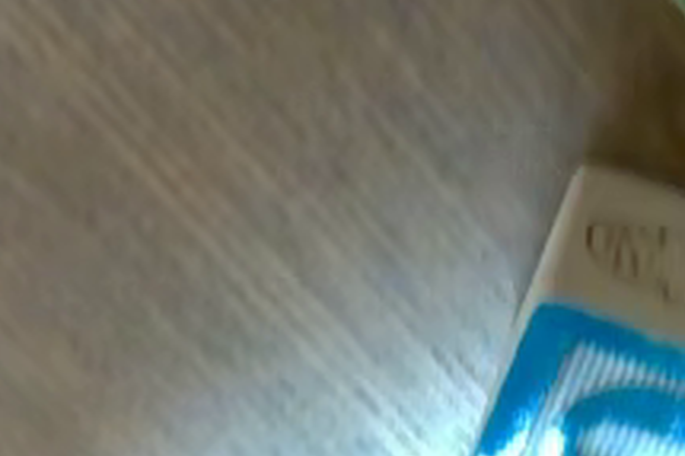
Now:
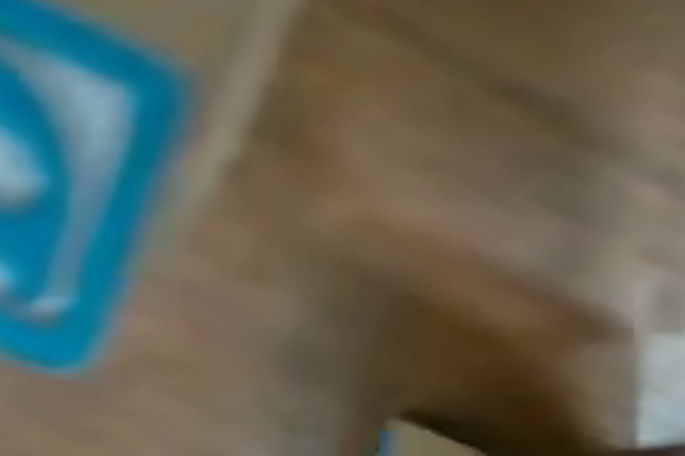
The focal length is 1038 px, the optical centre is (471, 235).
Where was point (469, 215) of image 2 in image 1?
out of view
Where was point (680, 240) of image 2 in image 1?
out of view
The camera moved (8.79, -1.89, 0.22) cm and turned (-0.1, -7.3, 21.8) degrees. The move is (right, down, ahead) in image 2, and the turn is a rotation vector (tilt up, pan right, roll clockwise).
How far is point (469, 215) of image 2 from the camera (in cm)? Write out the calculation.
Match in image 1: out of view, so can't triangulate
Depth by eye ~ 10.2 cm
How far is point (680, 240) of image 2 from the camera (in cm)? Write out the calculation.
Match in image 1: out of view, so can't triangulate
Depth by eye ~ 10.0 cm
